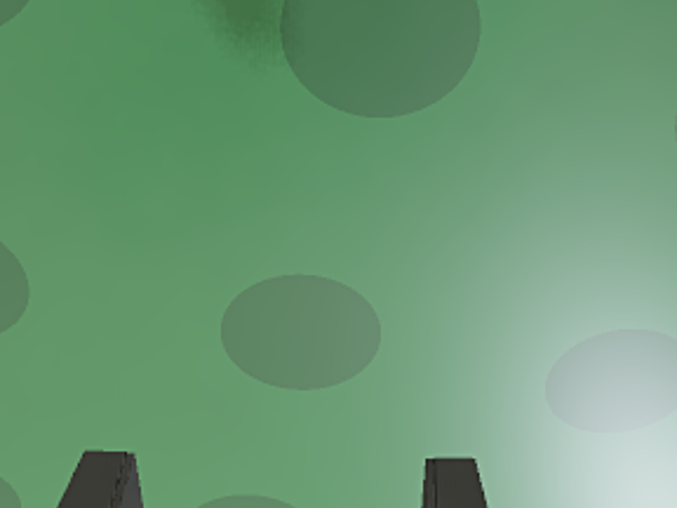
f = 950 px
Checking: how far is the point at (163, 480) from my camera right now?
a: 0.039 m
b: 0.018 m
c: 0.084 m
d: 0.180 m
d: 0.180 m
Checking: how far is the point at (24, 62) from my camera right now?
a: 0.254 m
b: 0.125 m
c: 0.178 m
b: 0.125 m
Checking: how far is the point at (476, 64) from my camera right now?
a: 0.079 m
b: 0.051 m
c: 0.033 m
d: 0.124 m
d: 0.124 m
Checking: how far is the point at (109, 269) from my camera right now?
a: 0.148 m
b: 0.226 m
a: 0.148 m
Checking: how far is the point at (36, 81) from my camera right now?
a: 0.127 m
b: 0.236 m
a: 0.127 m
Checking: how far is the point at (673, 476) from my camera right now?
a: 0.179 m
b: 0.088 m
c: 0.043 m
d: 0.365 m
a: 0.179 m
